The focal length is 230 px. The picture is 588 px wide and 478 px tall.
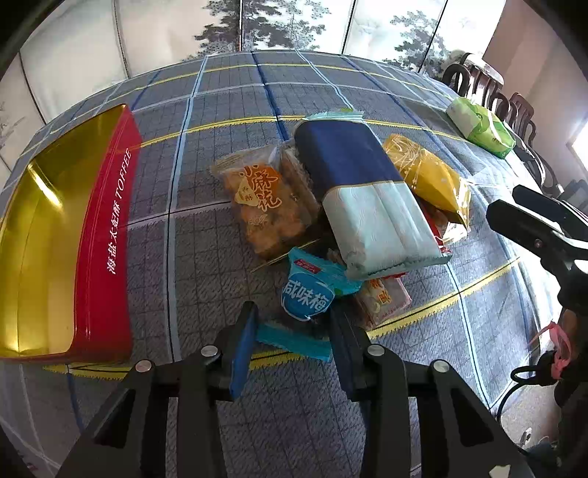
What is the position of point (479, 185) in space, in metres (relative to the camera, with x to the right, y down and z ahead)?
(0.243, -0.084, 0.212)

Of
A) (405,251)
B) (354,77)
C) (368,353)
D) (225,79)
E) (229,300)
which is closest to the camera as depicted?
(368,353)

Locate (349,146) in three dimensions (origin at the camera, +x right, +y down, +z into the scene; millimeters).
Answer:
(34, -63, 124)

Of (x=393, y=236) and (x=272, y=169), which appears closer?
(x=393, y=236)

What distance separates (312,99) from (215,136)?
0.140 metres

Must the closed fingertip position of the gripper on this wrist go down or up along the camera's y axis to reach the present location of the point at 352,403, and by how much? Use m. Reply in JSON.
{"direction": "down", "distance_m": 0.052}

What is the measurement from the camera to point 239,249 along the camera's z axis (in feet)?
0.469

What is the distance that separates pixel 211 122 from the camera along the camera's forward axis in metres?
0.205

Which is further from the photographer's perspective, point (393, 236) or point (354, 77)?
point (354, 77)

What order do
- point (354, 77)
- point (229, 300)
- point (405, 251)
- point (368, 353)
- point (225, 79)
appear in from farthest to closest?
point (354, 77)
point (225, 79)
point (229, 300)
point (405, 251)
point (368, 353)

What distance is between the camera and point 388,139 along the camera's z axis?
172mm

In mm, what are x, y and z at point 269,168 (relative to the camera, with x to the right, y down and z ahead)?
(-16, -55, 145)

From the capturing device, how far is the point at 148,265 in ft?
0.430

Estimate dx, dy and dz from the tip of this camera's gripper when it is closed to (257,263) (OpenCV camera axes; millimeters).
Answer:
(-22, -27, 9)

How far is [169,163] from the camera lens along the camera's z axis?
17.3cm

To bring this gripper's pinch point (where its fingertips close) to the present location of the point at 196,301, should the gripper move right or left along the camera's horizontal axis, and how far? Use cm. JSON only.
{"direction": "left", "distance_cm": 5.8}

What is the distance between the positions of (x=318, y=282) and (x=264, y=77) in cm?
33.2

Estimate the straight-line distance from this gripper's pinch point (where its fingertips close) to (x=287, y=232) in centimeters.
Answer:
4.5

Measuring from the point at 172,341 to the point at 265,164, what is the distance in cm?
13.0

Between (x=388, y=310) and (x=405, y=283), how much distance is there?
43mm

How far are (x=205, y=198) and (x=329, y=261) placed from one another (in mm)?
102

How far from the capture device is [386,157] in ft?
0.412

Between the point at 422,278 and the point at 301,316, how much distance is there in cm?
10.0

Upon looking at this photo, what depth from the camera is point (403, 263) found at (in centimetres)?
9.7

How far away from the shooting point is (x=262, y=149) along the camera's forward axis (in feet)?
0.548

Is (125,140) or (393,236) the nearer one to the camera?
(393,236)

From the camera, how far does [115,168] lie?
4.94 inches
